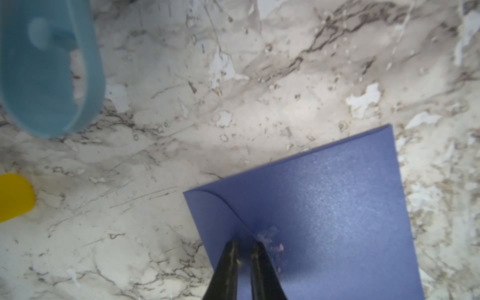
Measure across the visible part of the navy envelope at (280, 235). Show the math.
Real size: about 11.2 cm
Opposite edges: (206, 250), (407, 212)
Size in the image = sqrt((407 - 206)^2 + (250 - 212)^2) = 205 px
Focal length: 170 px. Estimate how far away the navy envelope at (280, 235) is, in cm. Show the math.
Depth = focal length * real size / size in the image = 170 * 11.2 / 205 = 9.3 cm
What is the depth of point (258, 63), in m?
0.083
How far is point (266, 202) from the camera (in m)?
0.093
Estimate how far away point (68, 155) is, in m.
0.104
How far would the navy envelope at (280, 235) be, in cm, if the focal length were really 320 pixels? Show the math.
Depth = focal length * real size / size in the image = 320 * 11.2 / 205 = 17.5 cm
